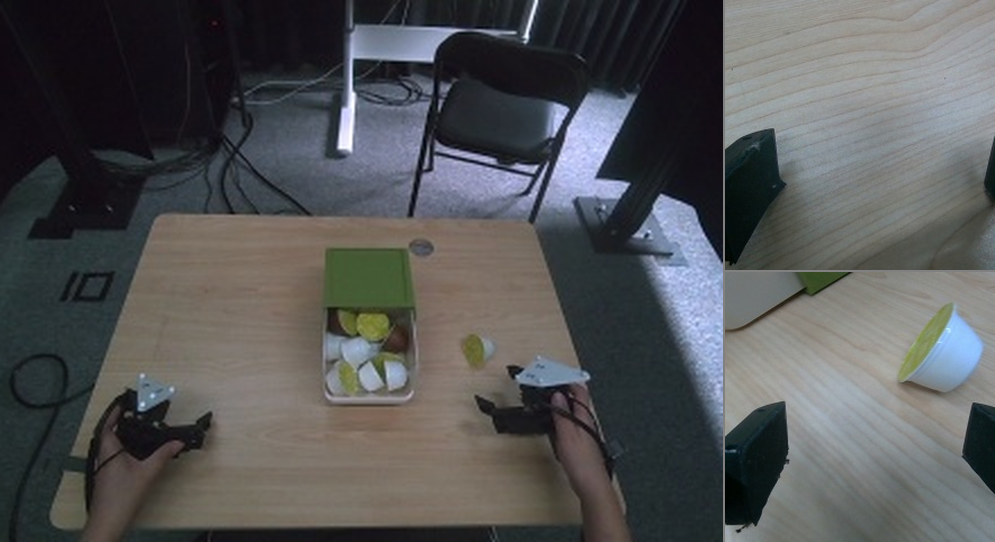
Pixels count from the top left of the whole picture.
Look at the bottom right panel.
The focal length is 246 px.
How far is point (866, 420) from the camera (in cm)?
14.7
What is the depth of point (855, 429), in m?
0.14
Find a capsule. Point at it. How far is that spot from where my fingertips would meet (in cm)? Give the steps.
Where the fingertips would meet: at (870, 421), depth ≈ 11.2 cm
Capsule: at (940, 351), depth ≈ 13.2 cm
Ahead = object depth - fingertip depth = 13.2 - 11.2 = 2.0 cm
Right of the fingertips ≈ 3.9 cm
Down from the fingertips ≈ -3.6 cm
Total distance = √(ahead² + right² + down²) = √(2.0² + 3.9² + (-3.6)²) = 5.7 cm
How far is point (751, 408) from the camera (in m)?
0.15
